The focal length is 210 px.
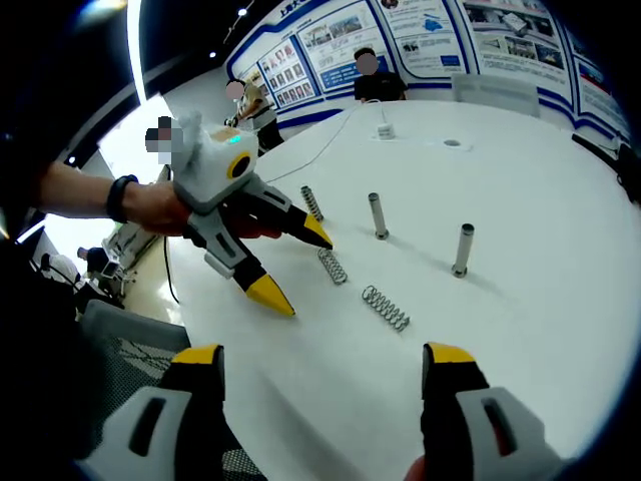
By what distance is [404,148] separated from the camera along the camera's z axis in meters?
0.397

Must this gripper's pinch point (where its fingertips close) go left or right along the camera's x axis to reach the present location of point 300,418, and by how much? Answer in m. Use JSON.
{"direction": "left", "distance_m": 0.023}

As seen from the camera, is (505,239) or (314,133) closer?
(505,239)

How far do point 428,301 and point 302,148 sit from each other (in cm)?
61.4

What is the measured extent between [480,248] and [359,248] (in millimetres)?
142

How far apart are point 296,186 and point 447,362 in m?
0.410

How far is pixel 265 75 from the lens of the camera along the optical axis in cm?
262.7

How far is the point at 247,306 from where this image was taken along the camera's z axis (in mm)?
241

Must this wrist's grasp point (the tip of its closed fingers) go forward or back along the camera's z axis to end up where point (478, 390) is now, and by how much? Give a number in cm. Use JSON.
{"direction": "back", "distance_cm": 7.3}

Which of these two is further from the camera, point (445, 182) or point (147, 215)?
point (445, 182)

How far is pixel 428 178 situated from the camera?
29.5cm

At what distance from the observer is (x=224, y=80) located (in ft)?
10.486

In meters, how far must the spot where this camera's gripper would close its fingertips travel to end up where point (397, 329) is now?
0.069

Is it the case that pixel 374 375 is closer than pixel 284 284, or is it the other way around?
pixel 374 375

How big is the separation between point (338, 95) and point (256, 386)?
2961 millimetres

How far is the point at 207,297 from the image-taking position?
0.280 m

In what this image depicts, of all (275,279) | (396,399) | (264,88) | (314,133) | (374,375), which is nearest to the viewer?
(396,399)

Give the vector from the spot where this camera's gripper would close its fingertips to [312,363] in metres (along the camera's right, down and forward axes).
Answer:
(-0.014, 0.039, 0.041)

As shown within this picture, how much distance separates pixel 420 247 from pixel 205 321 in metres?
0.288

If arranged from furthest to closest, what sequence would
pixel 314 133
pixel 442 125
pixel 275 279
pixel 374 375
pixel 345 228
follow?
pixel 314 133
pixel 442 125
pixel 345 228
pixel 275 279
pixel 374 375

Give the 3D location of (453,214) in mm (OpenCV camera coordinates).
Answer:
(161, -42, 226)

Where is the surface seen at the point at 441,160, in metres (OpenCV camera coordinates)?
(0.214, -0.161, 0.321)

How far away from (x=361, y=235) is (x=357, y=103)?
8.579 feet

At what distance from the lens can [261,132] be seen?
6.763 ft

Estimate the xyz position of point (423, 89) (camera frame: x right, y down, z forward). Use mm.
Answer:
(976, -1574, 1473)

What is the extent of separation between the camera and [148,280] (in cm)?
223.9

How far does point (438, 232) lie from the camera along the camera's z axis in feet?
0.714
